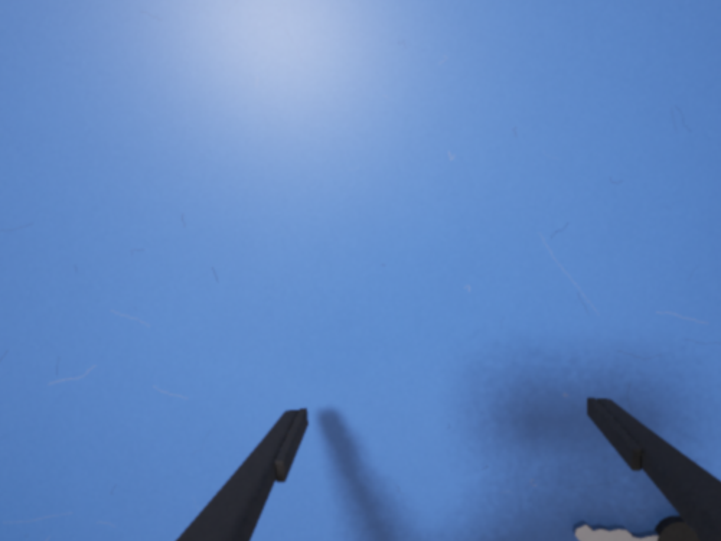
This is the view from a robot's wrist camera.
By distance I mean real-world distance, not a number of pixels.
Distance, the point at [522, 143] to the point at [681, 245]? 6.3 centimetres
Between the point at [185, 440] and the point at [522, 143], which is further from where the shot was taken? the point at [185, 440]
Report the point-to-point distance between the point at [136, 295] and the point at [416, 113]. 11.3 centimetres
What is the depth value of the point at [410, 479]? 17.7 centimetres
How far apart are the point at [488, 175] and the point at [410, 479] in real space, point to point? 11.0 centimetres
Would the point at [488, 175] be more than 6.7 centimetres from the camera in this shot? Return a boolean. true
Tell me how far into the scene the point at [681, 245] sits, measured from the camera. 15.5 centimetres
